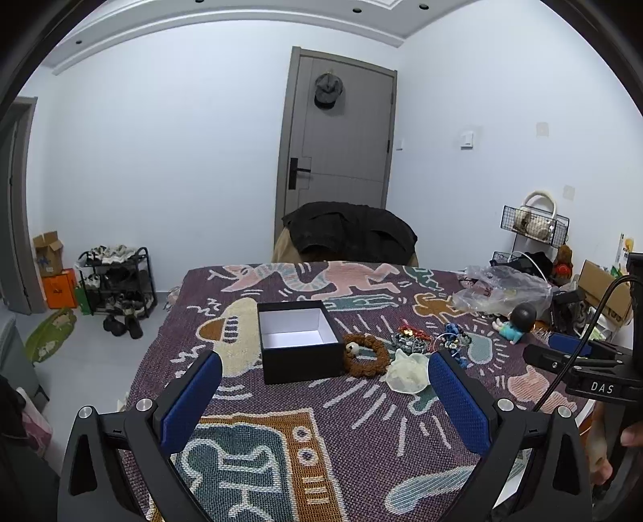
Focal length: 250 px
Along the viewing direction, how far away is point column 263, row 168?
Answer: Approx. 1.605 m.
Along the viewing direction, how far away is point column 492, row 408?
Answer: Approx. 0.061 m.
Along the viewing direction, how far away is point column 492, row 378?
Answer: Approx. 0.309 m.
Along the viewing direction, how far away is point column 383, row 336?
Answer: Approx. 0.421 m.
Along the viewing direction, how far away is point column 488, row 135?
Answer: Approx. 0.878 m.
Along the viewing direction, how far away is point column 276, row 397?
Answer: Approx. 0.278 m.
